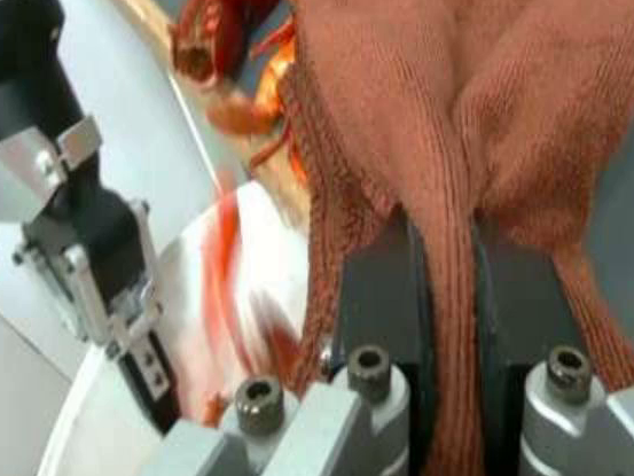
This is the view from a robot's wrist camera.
What depth does the camera see the spot at pixel x=428, y=155 at? [cm] No need to be exact. Approximately 13 cm.
Does the spot at pixel x=439, y=187 appear deeper in the image than the spot at pixel x=122, y=266? Yes or no? No.
I need to know: is the spot at pixel x=327, y=12 nearer the camera than the spot at pixel x=163, y=413 is? Yes or no? Yes.
Say the depth of the spot at pixel x=30, y=190. [cm] No need to be exact. Approximately 25 cm.
Give me the range from the camera to the spot at pixel x=234, y=229. [cm] No need to be exact. Approximately 31 cm.
Work out how far the spot at pixel x=30, y=190 is from the spot at pixel x=428, y=155. [cm] No need to be exact. Approximately 19 cm.
